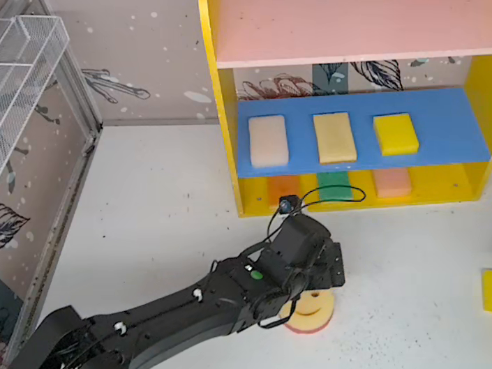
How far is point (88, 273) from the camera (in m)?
0.98
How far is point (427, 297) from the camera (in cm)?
94.0
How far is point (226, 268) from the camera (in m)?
0.62
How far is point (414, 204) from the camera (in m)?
1.08
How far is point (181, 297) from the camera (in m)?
0.55
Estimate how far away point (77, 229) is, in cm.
105.7
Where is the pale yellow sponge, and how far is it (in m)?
(336, 142), 0.980 m
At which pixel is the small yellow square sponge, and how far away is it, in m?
(396, 133), 0.997 m
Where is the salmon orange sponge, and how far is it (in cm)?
(391, 183), 106.7 cm
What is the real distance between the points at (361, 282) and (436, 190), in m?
0.25
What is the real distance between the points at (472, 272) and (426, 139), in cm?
27.2
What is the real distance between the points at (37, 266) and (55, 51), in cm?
43.8
